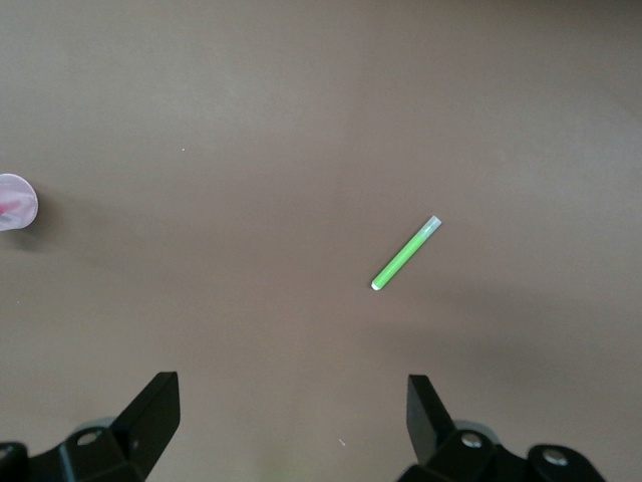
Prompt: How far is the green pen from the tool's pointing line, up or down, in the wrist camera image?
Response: Up by 1.2 cm

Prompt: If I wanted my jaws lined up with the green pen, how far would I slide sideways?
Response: Right by 14.0 cm

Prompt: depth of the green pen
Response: 54.2 cm

